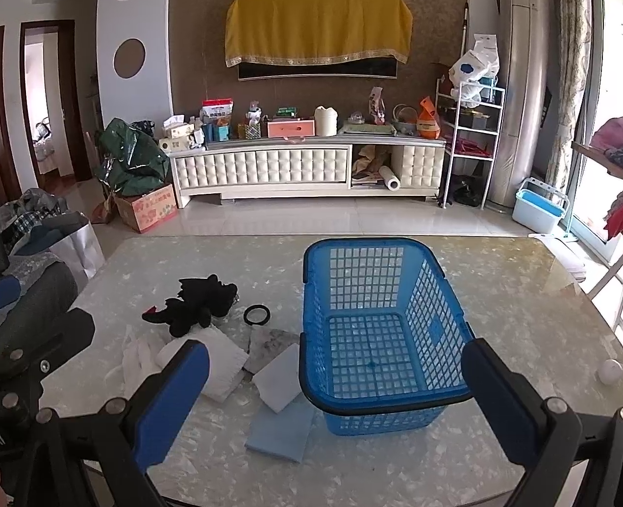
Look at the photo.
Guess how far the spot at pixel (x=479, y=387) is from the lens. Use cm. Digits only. 8.2
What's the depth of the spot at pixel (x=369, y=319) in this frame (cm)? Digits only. 47.3
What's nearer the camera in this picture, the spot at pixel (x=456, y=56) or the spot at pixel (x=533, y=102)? spot at pixel (x=533, y=102)
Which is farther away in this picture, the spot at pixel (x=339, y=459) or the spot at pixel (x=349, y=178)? spot at pixel (x=349, y=178)
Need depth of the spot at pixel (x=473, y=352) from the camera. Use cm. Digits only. 9.0
